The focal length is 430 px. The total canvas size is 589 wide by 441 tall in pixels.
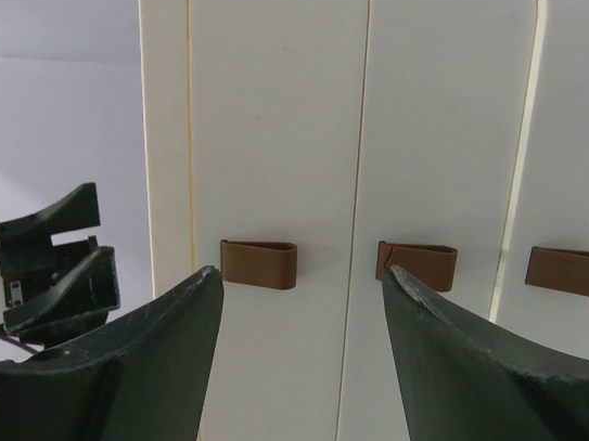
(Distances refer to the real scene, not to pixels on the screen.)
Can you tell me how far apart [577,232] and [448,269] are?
69 millimetres

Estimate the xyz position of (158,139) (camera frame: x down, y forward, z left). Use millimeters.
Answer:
(-36, 190, 60)

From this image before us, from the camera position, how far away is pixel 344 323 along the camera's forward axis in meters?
0.22

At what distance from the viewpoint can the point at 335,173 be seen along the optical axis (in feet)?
0.65

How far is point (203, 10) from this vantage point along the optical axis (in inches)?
6.97

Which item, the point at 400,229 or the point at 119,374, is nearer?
the point at 119,374

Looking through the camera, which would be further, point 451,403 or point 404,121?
point 404,121

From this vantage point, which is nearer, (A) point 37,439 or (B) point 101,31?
(A) point 37,439

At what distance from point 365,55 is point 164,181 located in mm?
106

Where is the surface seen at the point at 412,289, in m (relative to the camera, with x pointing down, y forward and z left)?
(0.018, 0.112, -0.031)

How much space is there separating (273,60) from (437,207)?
0.333ft

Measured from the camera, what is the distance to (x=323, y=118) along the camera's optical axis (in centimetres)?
19.0

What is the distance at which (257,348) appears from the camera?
21.9 centimetres

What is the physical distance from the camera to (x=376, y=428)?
9.27 inches

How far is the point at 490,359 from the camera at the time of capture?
0.07 metres

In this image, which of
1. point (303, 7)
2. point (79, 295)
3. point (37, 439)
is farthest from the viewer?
point (79, 295)

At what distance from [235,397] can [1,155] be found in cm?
94.2

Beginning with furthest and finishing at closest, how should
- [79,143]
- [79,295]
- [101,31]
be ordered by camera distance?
[79,143] → [101,31] → [79,295]

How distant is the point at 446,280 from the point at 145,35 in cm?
17.3

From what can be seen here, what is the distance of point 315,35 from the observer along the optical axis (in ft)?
0.59

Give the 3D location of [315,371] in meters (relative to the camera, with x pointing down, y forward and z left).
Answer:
(0.079, 0.224, -0.011)

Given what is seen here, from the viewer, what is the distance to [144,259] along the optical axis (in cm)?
99.8

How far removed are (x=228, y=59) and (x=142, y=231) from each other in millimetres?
872
